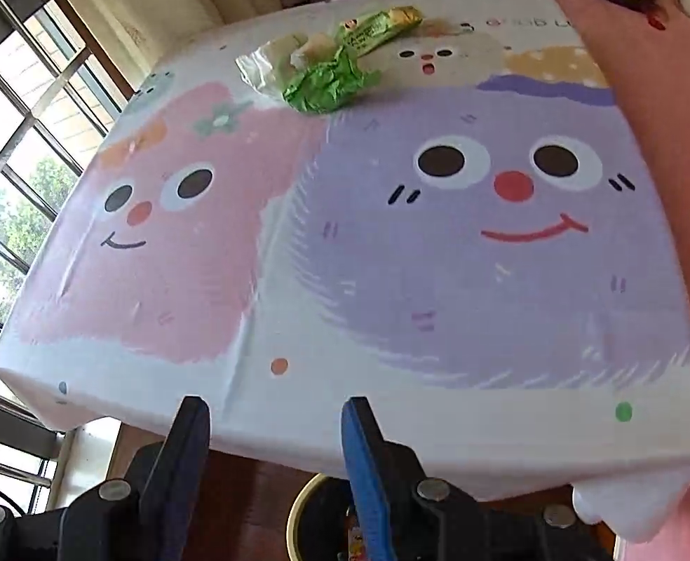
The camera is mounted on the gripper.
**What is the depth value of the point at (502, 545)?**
2.7 inches

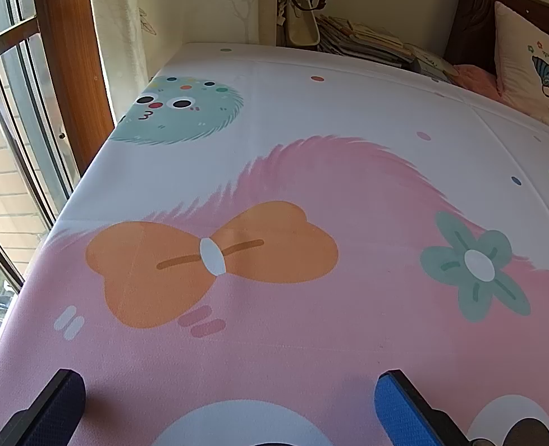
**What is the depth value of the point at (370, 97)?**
11.0 inches

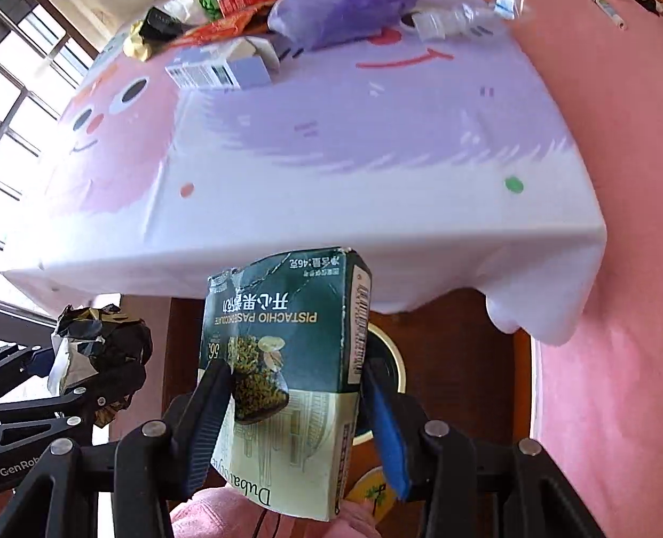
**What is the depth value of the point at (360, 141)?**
8.7 inches

